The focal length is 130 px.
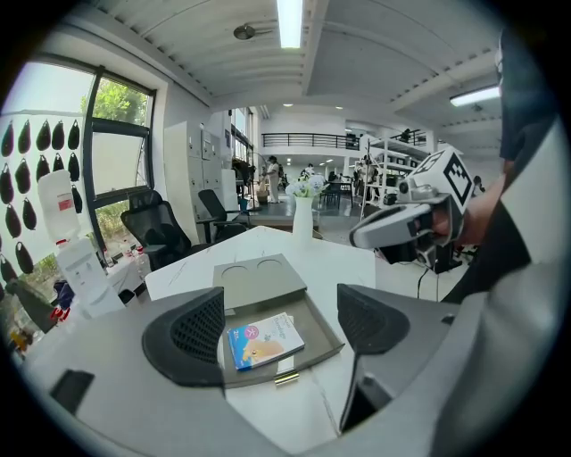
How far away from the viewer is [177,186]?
1.429 meters

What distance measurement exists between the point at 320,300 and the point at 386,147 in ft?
8.956

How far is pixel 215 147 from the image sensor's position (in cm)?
189.4

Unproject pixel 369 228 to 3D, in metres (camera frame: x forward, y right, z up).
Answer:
(0.141, 0.099, -0.004)

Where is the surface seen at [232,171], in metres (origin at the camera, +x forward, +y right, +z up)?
(2.588, -1.079, 1.127)

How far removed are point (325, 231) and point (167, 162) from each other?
297.2 cm

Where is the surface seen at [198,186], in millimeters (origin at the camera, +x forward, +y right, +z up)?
(1590, -1151, 522)

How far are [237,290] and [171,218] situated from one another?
4.252ft

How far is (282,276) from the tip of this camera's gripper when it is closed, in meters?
0.278

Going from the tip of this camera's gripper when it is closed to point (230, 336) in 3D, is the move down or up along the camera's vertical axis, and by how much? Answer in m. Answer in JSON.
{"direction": "down", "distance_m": 0.173}

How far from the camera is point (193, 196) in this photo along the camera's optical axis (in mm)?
1505

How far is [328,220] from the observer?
9.535 feet

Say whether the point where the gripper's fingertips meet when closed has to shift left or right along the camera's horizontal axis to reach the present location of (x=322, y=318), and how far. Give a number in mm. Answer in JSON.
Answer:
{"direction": "right", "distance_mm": 74}

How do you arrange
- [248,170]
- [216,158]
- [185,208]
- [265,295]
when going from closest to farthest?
[265,295] < [185,208] < [216,158] < [248,170]

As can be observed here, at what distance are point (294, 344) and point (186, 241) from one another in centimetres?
141.9

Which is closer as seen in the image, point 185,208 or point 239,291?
point 239,291

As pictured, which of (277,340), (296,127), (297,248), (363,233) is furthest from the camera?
(296,127)

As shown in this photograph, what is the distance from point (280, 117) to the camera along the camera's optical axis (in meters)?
4.679

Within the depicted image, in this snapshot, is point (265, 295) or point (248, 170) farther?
point (248, 170)

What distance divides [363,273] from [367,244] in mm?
369

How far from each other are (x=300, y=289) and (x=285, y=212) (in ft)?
9.743

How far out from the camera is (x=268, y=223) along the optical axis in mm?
2778

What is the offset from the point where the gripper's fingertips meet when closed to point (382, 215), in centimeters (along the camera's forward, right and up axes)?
(5.5, 13.1, 6.8)

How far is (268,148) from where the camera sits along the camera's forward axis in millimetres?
5104

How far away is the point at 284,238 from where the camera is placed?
2.358 ft

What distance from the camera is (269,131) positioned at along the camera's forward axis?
4904 millimetres

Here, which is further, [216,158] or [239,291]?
[216,158]
